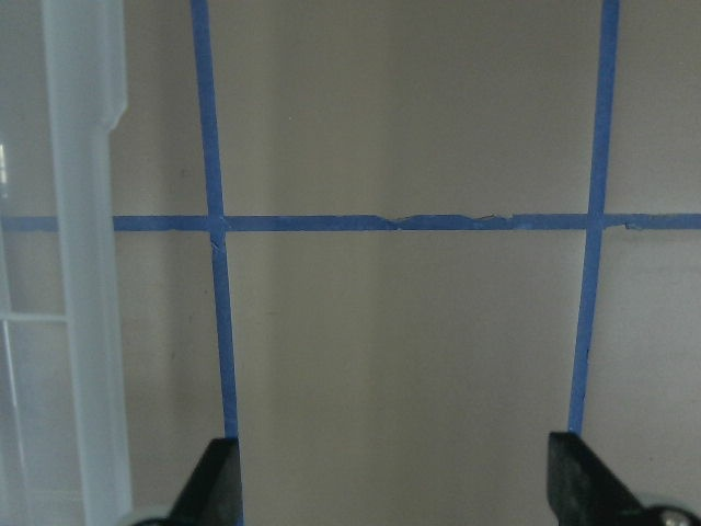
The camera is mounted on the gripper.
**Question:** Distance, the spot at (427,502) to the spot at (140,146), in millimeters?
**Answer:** Approximately 314 millimeters

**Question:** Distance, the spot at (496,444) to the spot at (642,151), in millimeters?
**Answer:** Approximately 215 millimeters

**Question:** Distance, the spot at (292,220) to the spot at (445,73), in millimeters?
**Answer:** Approximately 128 millimeters

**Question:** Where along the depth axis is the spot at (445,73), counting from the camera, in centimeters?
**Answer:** Approximately 30.0 centimeters

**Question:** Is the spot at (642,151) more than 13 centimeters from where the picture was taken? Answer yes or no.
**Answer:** Yes

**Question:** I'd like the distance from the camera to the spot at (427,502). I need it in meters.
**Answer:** Approximately 0.368 meters

